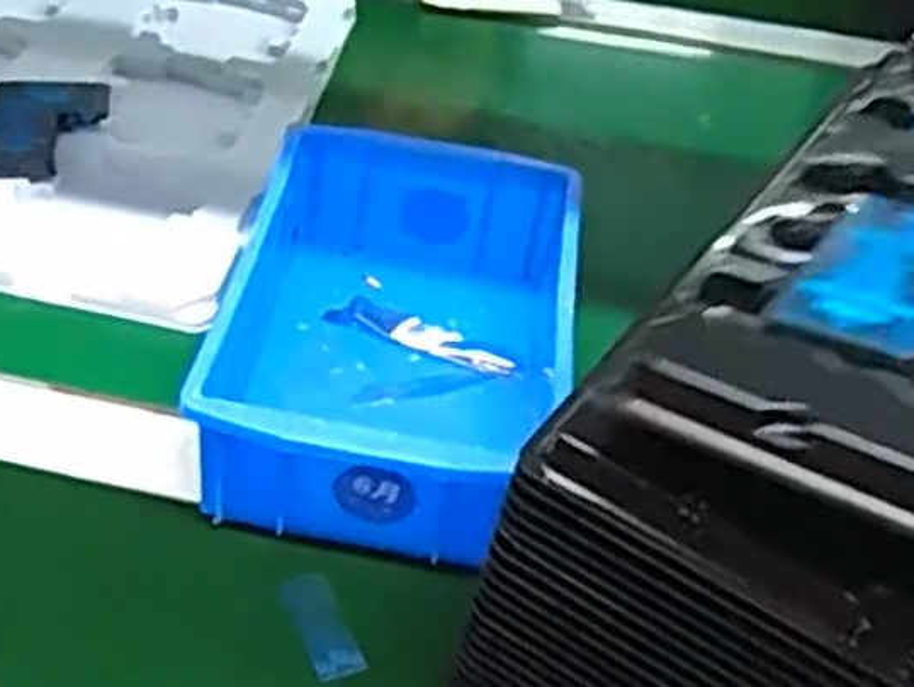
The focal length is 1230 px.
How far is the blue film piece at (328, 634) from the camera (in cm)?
42.7
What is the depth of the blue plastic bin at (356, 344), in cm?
49.6
